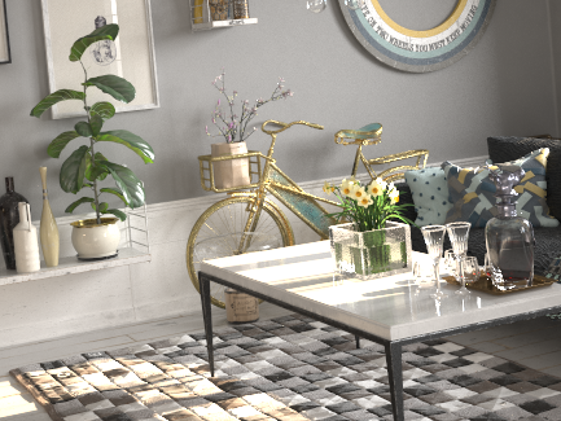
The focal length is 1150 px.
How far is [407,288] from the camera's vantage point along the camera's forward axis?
3965 mm

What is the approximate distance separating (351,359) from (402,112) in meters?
2.11

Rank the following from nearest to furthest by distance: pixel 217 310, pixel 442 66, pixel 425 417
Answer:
pixel 425 417 < pixel 217 310 < pixel 442 66

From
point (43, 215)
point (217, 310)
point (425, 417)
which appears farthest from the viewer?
point (217, 310)

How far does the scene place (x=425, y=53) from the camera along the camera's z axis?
21.7ft

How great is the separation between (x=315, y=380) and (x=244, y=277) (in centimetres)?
59

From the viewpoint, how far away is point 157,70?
19.4 ft

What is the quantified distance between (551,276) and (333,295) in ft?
3.87

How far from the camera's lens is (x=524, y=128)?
703 cm

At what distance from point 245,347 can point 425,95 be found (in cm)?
218

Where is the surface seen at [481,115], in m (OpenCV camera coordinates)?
(1.19, -0.57, 6.88)

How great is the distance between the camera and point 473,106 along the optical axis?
685 centimetres

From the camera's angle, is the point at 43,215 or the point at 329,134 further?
the point at 329,134

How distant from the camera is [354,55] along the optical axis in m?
6.45

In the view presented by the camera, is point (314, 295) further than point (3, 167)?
No

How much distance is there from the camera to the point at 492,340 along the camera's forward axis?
5.16m

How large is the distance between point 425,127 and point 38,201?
2.33 meters

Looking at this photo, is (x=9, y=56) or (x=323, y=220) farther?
(x=323, y=220)

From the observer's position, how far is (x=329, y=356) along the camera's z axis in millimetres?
5001

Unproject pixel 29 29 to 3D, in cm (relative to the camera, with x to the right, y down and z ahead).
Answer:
(-125, -90, 559)

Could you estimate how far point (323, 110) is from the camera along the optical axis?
6393mm

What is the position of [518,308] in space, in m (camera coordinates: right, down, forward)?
(0.74, 0.30, 3.68)

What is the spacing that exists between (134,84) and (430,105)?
184 cm
